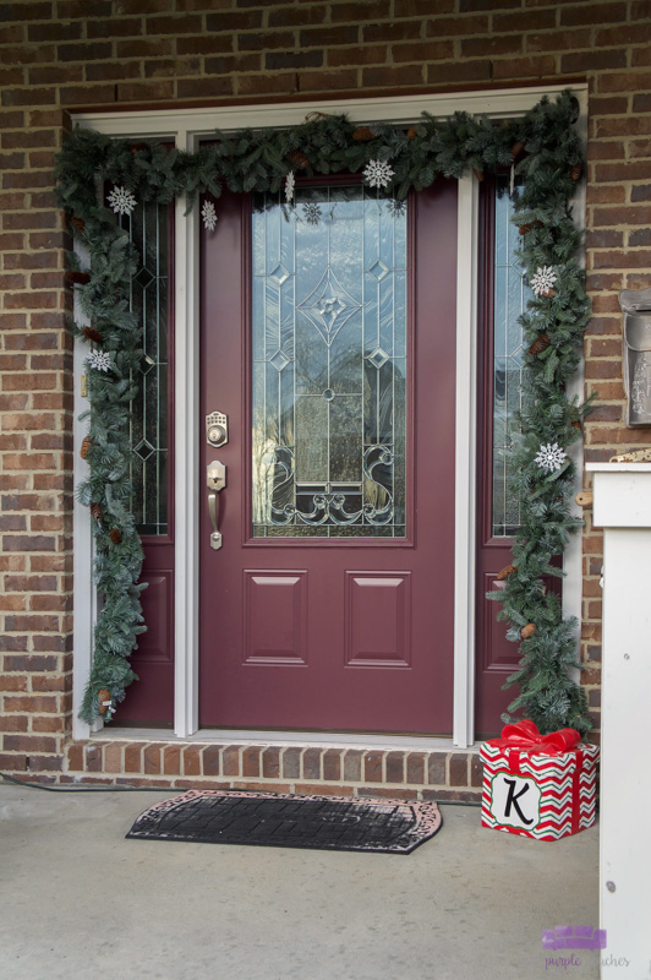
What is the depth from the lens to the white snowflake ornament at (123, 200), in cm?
353.7
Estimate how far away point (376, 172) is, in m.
3.38
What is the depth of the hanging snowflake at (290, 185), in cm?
345.5
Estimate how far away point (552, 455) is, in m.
3.20
